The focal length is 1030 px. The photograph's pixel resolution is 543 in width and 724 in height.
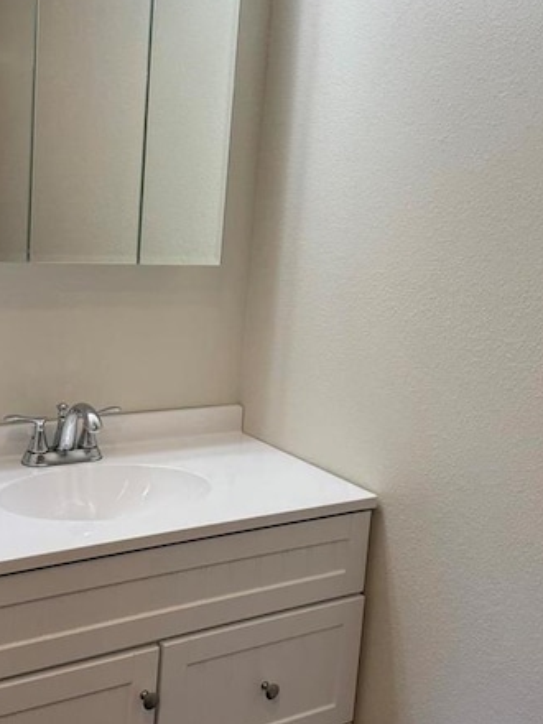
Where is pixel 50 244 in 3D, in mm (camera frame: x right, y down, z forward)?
(-424, -226, 1958)

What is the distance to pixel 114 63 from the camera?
197 cm

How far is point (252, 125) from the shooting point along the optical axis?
2194mm

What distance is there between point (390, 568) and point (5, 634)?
0.73m

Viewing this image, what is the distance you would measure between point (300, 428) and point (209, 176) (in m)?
0.55

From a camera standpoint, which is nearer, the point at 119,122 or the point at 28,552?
the point at 28,552

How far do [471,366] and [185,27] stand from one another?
0.89m

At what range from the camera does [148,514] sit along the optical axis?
173 centimetres

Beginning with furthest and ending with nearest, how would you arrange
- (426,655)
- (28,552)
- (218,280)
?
(218,280)
(426,655)
(28,552)

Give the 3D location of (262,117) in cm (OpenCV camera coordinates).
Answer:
(-2, -52, 220)

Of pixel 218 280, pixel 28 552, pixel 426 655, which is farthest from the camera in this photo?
pixel 218 280

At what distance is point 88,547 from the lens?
1.55 meters

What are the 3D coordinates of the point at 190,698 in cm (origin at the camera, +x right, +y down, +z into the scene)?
(-14, 57, 174)

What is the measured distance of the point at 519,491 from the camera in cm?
167

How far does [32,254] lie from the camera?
6.35 ft

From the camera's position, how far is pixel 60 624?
1.56 m

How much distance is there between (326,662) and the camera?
6.34 ft

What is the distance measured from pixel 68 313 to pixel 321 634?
793 millimetres

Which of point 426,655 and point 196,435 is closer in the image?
point 426,655

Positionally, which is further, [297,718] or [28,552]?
[297,718]

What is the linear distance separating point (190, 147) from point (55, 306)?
0.43 meters

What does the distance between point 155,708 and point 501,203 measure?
1.00 m

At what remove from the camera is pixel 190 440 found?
2.23 m
